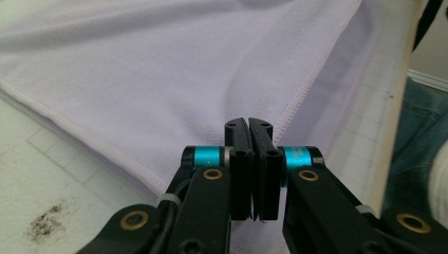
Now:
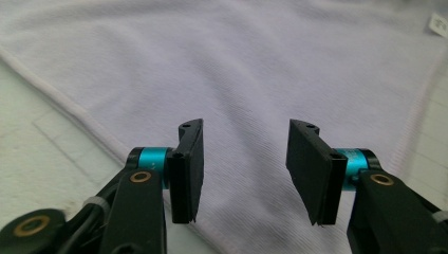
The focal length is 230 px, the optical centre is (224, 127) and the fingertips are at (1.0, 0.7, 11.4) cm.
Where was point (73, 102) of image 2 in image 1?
[63, 117]
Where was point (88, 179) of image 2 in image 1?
[75, 180]
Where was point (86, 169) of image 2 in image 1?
[73, 173]
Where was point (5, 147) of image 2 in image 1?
[6, 162]
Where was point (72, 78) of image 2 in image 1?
[62, 96]
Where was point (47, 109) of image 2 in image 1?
[38, 128]
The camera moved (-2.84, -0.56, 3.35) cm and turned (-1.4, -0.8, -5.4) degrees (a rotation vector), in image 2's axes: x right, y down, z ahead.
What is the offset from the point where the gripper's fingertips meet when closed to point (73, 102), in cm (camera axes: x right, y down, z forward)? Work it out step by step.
Same point in image 1: (63, 117)
Lens distortion: small
With the camera's turn undone = (63, 117) rotated by (1.4, 0.8, 5.4) degrees = (69, 97)
Parallax in y = 97 - 102 = -5 px, too small to triangulate
Estimated depth ≈ 16.3 cm
Right of the camera = (x - centre x) * depth / focal length = (73 - 224) * 16.3 / 230 = -10.7 cm
Down from the camera = (y - centre y) * depth / focal length = (102 - 127) * 16.3 / 230 = -1.8 cm
From the fingertips = (right, down, depth) - fingertips = (-10.7, -1.8, 16.3) - (1.0, 0.7, 11.4) = (-11.7, -2.5, 4.9) cm
Is that point where the fingertips would close? no
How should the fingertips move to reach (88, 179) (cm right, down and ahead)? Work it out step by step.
Same point in image 1: (75, 180)
Lens distortion: small
With the camera's turn undone = (75, 180) rotated by (1.4, 0.8, 5.4) degrees = (76, 160)
Parallax in y = 160 - 179 = -19 px
Pixels from centre = 160 - 127 = 33 px
Depth = (focal length * move down - pixels from centre * move ahead) / parallax = (230 * (-0.56) - 33 * 3.35) / (-19) = (-128.8 - 110.55) / (-19) = -239.35 / (-19) = 12.6 cm
Right of the camera = (x - centre x) * depth / focal length = (88 - 224) * 12.6 / 230 = -7.5 cm
Down from the camera = (y - centre y) * depth / focal length = (179 - 127) * 12.6 / 230 = 2.8 cm
From the fingertips = (right, down, depth) - fingertips = (-7.5, 2.8, 12.6) - (1.0, 0.7, 11.4) = (-8.5, 2.1, 1.2) cm
Is that point where the fingertips would close? no
